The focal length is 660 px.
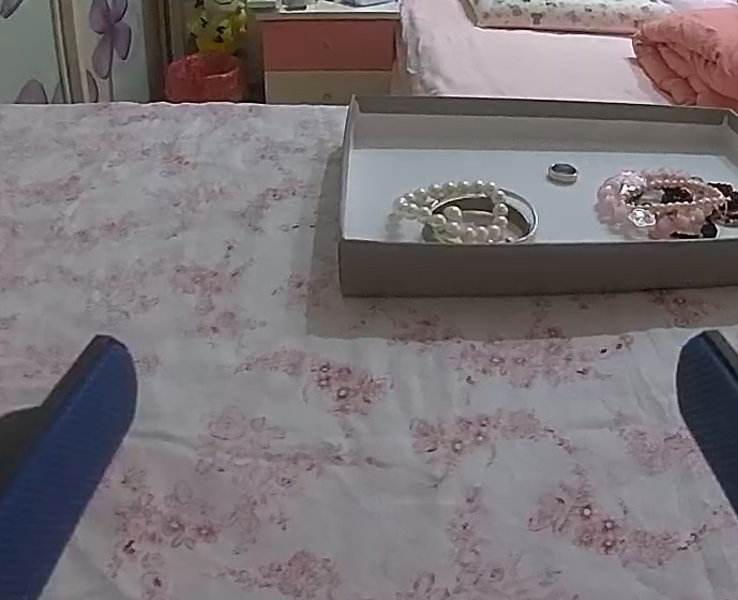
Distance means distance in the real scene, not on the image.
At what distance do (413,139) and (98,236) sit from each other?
24.8 cm

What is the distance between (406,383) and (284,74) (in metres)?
1.96

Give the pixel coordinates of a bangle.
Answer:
(518, 225)

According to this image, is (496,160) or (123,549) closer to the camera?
(123,549)

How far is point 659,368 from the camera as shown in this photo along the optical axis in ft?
0.98

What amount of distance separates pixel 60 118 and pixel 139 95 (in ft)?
5.62

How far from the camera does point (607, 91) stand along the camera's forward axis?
145.9 centimetres

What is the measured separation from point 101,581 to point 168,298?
6.64 inches

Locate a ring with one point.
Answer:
(561, 170)

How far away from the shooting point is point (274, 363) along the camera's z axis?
306 millimetres

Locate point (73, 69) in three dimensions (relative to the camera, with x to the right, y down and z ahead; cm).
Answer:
(-78.9, -56.8, 152.9)

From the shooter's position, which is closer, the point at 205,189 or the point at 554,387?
the point at 554,387

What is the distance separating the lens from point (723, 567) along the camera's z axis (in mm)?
209

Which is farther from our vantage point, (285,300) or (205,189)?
(205,189)

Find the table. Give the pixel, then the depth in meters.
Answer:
(303, 533), 0.234 meters

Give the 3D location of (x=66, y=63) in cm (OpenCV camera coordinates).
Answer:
(-80.3, -57.8, 151.2)

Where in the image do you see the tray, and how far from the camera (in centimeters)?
(599,260), 33.3 centimeters

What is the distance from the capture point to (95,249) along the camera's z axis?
376mm

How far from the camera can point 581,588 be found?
21.2cm

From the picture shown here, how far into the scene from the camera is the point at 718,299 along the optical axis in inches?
13.38

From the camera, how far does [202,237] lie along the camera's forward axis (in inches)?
15.35
